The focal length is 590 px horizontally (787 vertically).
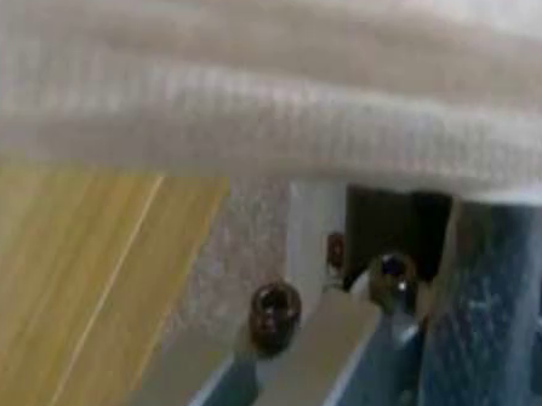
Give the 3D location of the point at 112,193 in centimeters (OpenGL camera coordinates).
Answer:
(-8.5, 0.5, -34.5)

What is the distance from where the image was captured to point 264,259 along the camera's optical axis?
40.8 cm

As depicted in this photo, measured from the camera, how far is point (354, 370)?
0.279ft

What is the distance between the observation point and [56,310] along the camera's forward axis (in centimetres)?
33.5

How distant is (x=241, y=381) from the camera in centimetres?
8.9

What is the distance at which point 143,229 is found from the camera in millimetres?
345

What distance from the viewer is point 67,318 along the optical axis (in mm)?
334

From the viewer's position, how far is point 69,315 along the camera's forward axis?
33.4 centimetres

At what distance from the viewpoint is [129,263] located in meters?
0.344

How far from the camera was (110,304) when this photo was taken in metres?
0.342
